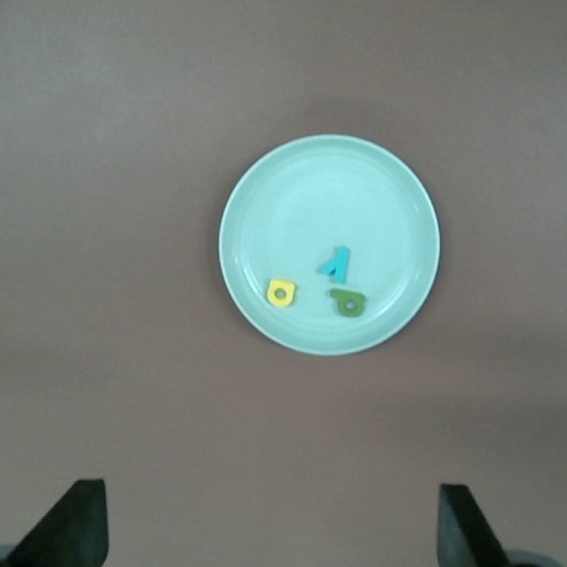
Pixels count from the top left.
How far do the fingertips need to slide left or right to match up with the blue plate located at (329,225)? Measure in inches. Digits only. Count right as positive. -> 1.1
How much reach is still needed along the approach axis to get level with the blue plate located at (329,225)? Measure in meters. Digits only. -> 0.375
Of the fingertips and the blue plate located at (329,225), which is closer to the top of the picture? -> the blue plate located at (329,225)
